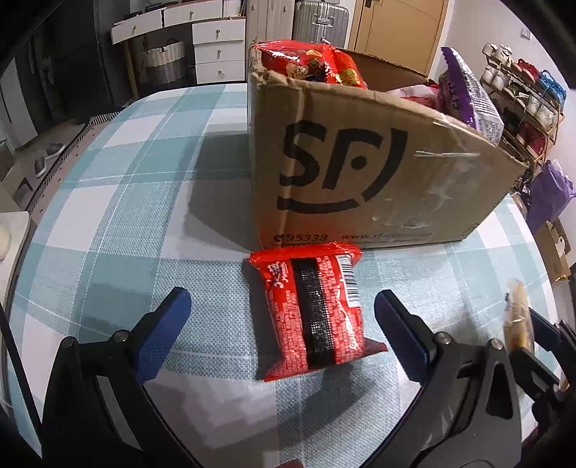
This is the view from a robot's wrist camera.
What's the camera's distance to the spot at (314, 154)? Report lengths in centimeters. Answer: It's roughly 8 cm from the lens.
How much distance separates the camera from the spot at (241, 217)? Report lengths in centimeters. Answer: Estimated at 16 cm.
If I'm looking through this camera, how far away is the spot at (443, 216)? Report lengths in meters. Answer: It's 0.12 m away.
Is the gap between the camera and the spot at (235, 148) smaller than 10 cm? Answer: nope
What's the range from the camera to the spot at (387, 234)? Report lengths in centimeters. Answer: It's about 13 cm away.
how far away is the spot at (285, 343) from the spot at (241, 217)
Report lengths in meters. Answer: It comes to 0.10 m.
